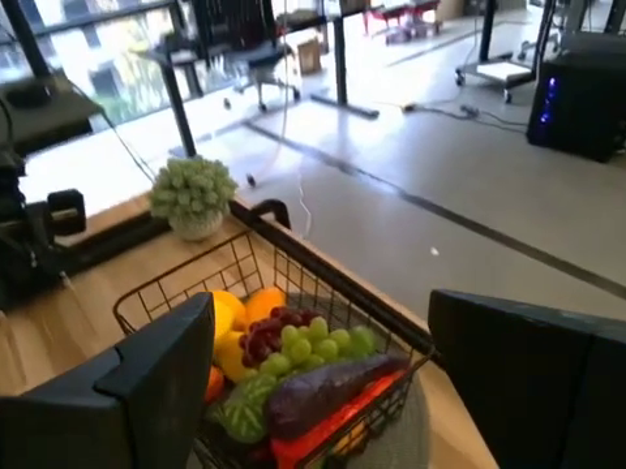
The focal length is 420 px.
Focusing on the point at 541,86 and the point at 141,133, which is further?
the point at 141,133

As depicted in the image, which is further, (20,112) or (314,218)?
(314,218)

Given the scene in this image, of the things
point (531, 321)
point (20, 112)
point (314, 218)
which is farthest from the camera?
point (314, 218)

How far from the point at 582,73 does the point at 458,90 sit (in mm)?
1296

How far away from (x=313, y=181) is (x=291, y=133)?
31.33 inches

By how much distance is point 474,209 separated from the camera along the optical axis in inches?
89.90

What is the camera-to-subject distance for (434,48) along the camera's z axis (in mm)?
4779

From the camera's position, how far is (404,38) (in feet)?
15.60

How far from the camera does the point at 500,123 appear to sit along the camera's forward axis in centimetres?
314.0

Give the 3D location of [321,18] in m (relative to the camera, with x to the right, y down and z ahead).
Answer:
(0.054, -1.502, 2.942)

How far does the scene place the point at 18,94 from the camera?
3.480ft

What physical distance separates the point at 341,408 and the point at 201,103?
412.8 centimetres

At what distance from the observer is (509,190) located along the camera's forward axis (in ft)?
7.86

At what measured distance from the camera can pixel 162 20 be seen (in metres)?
3.37

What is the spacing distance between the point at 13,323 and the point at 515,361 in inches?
29.71

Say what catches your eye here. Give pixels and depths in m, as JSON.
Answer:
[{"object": "red pepper", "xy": [338, 422], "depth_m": 0.347}]

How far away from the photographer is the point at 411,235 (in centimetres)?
214.5

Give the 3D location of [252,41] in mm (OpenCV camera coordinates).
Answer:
(-365, -1156, 2499)
